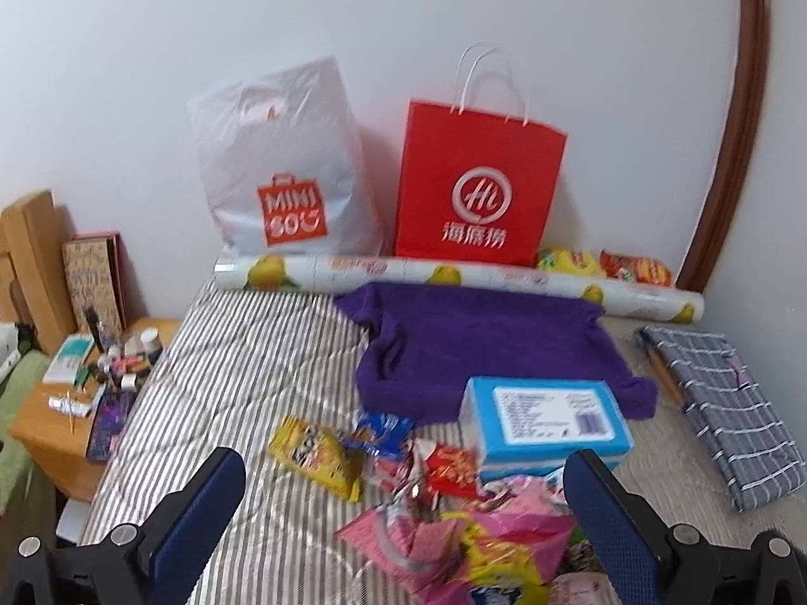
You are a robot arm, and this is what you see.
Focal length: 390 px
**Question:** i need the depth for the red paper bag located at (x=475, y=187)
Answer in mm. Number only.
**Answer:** 519

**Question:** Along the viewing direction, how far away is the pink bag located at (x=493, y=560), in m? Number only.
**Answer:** 0.227

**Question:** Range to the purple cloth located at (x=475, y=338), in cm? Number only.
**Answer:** 50.9

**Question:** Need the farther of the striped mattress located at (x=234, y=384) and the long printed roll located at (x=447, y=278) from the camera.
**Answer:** long printed roll

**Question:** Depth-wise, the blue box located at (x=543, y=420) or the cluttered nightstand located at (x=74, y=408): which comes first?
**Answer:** blue box

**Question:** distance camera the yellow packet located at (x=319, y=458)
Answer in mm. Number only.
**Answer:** 306

